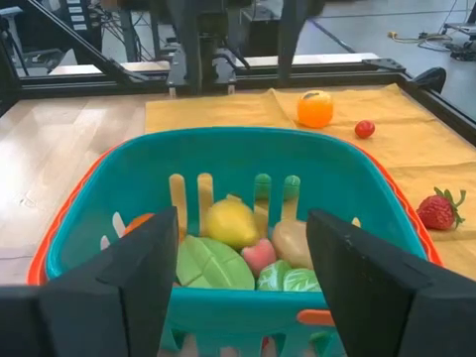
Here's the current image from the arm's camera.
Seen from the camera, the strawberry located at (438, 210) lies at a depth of 310 mm.
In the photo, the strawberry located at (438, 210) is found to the right of the gripper.
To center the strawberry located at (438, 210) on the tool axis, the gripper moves 208 mm to the right and 82 mm down.
